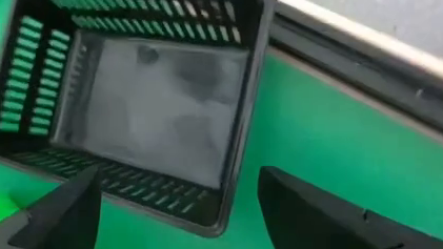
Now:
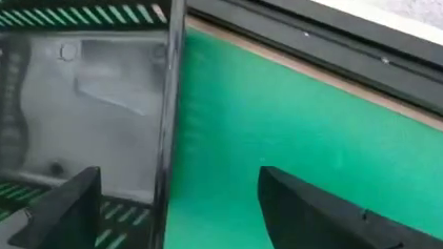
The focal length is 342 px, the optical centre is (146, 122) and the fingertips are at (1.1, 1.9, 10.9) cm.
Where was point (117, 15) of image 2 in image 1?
[201, 32]
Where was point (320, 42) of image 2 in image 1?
[368, 72]
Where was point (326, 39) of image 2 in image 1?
[373, 70]
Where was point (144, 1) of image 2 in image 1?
[228, 25]
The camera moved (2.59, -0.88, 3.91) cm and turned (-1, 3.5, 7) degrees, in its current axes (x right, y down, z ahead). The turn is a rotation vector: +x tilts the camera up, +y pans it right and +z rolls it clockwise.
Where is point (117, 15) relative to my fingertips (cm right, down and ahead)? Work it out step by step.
Same point in image 1: (201, 32)
Lens distortion: small
With the camera's turn undone = (201, 32) rotated by (1, -3.5, -7) degrees = (168, 21)
Shift in x = 168 - 117 = 51 px
Pixels from centre = 168 - 146 = 22 px
Depth = (focal length * move right - pixels from centre * move ahead) / shift = (342 * 2.59 - 22 * 3.91) / 51 = (885.78 - 86.02) / 51 = 799.76 / 51 = 15.7 cm
Right of the camera = (x - centre x) * depth / focal length = (117 - 146) * 15.7 / 342 = -1.3 cm
Down from the camera = (y - centre y) * depth / focal length = (15 - 122) * 15.7 / 342 = -4.9 cm
From the fingertips = (right, down, depth) - fingertips = (-1.3, -4.9, 15.7) - (1.1, 1.9, 10.9) = (-2.4, -6.8, 4.8) cm
Would the fingertips close on that exact spot? no
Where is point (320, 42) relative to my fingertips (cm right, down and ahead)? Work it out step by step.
Same point in image 1: (368, 72)
Lens distortion: small, but the point shifts too little to triangulate reliably
Depth ≈ 13.1 cm
Right of the camera = (x - centre x) * depth / focal length = (320 - 146) * 13.1 / 342 = 6.7 cm
Down from the camera = (y - centre y) * depth / focal length = (42 - 122) * 13.1 / 342 = -3.1 cm
From the fingertips = (right, down, depth) - fingertips = (6.7, -3.1, 13.1) - (1.1, 1.9, 10.9) = (5.6, -5.0, 2.2) cm
Would the fingertips close on that exact spot? no
